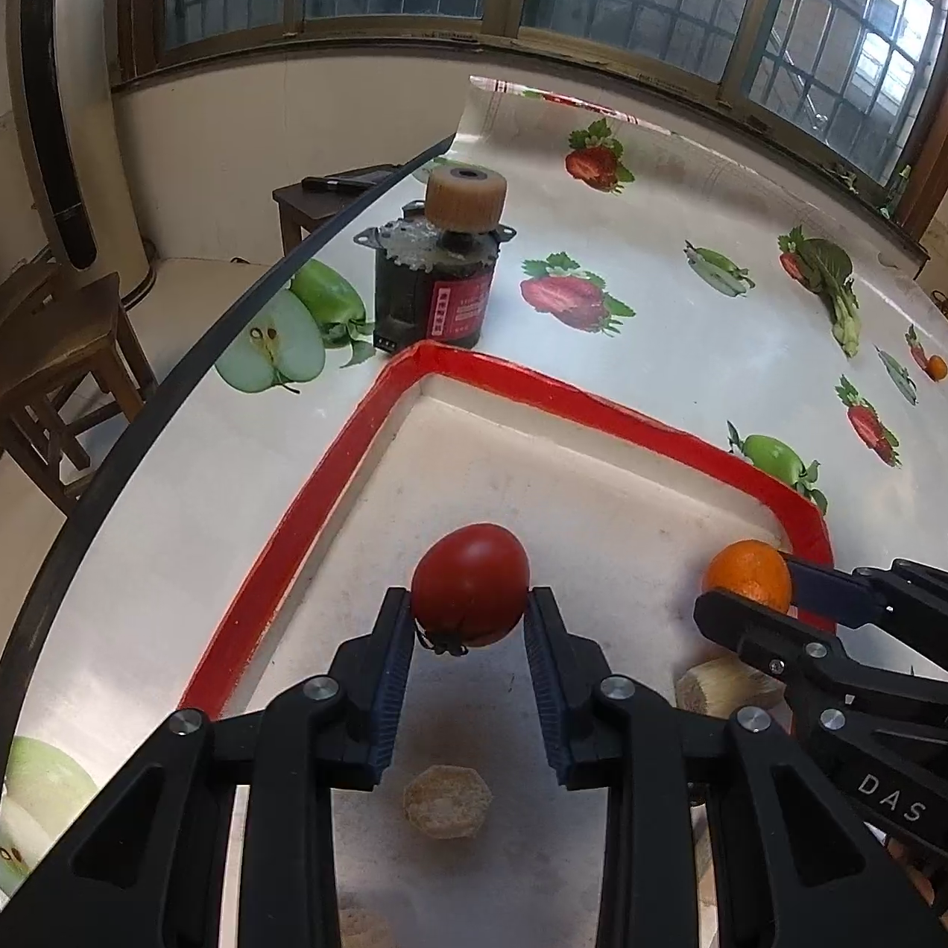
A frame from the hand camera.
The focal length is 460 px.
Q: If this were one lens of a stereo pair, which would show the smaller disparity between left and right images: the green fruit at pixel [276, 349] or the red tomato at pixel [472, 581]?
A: The green fruit.
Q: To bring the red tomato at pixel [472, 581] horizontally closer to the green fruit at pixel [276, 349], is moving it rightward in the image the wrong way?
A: Yes.
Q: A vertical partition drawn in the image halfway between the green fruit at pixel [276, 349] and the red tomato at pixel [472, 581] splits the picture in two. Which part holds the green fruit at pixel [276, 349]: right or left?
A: Left.
